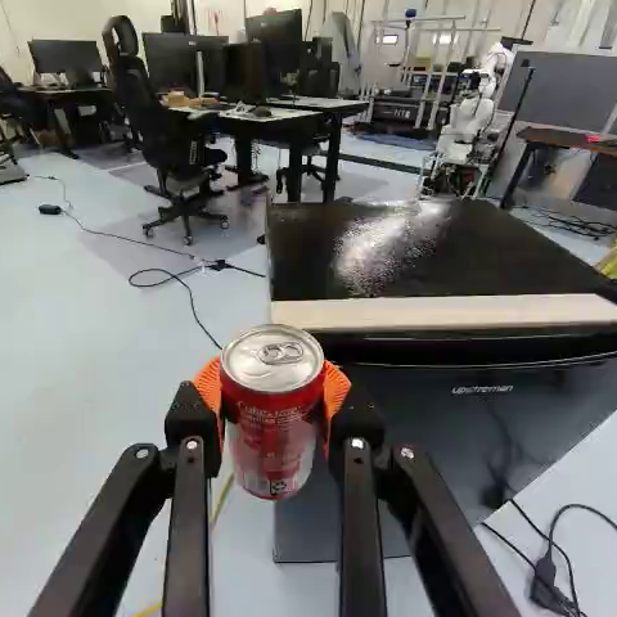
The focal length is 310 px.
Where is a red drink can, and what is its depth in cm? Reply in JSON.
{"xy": [277, 445], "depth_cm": 16.8}
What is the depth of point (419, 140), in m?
4.95
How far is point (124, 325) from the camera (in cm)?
152.8
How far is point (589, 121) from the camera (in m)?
2.34
